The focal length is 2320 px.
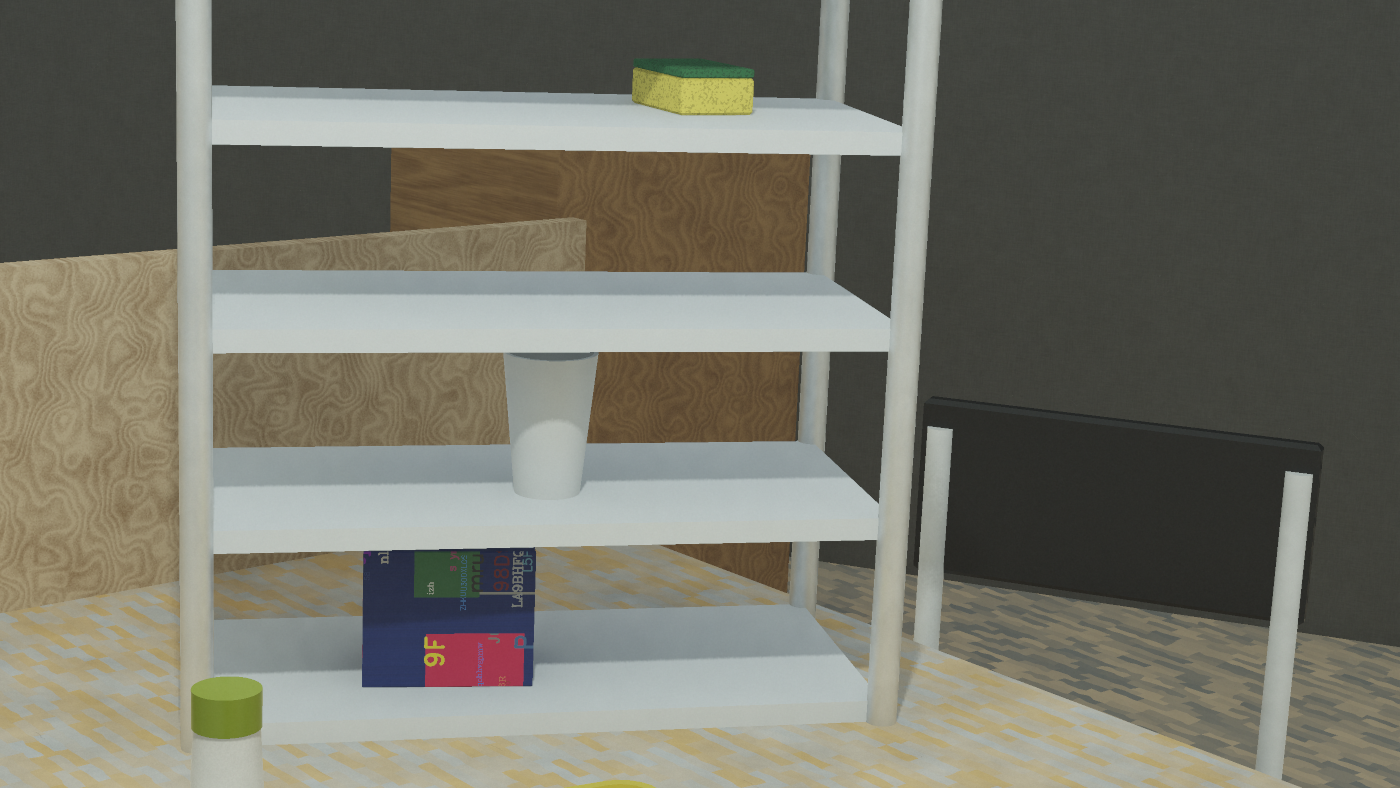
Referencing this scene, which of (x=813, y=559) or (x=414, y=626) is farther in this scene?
(x=813, y=559)

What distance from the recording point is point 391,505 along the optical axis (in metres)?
1.579

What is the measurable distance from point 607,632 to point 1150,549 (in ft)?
2.924

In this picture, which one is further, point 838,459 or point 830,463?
point 838,459

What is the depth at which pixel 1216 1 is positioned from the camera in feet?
14.272

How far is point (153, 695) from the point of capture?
162.4 centimetres

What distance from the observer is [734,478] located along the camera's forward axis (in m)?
1.689

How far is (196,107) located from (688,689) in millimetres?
531

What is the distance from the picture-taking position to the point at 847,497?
5.414 feet

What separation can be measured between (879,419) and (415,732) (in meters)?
3.237

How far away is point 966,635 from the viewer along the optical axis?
14.492ft

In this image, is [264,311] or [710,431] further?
[710,431]

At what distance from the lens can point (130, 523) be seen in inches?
72.47

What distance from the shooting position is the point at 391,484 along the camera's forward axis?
1.632 meters

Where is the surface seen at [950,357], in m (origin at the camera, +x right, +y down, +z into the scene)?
(0.503, -0.073, 4.668)

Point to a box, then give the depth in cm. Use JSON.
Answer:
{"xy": [448, 617], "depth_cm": 160.9}

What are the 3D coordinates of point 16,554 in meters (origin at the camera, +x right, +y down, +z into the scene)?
(-0.524, 0.123, 1.781)

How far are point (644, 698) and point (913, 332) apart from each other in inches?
12.44
